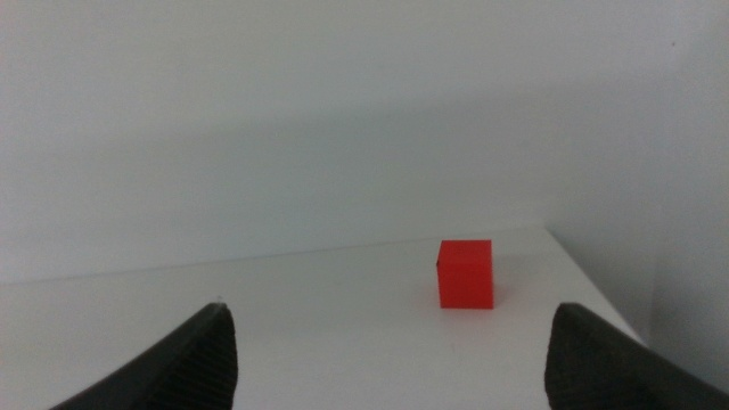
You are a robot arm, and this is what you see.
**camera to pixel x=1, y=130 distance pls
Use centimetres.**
59.8

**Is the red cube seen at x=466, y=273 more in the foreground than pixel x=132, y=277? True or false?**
True

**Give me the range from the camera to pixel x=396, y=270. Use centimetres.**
57.7

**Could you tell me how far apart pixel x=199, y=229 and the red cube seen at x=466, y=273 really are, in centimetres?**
34.5

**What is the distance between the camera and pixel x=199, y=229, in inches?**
25.5

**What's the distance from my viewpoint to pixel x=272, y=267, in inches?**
23.9

